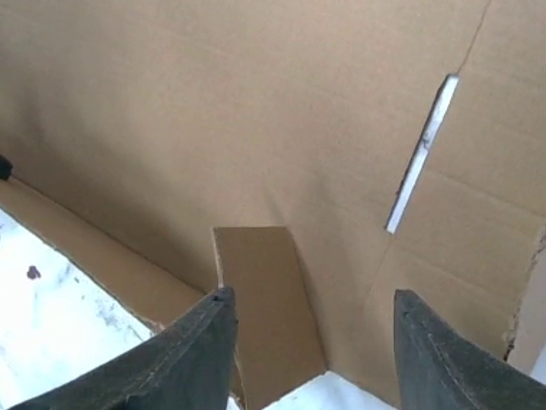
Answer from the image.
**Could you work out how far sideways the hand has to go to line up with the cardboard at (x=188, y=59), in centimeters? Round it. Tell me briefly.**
Roughly 6 cm left for the cardboard at (x=188, y=59).

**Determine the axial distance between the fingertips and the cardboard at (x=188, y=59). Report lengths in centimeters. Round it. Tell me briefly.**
About 13 cm.

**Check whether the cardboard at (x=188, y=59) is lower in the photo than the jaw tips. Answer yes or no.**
No.

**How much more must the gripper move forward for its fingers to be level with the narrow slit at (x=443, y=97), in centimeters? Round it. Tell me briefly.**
Still 8 cm.

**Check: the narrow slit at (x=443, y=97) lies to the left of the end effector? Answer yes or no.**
no

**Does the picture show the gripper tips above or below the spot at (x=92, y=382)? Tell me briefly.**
In the picture, the gripper tips are above the spot at (x=92, y=382).

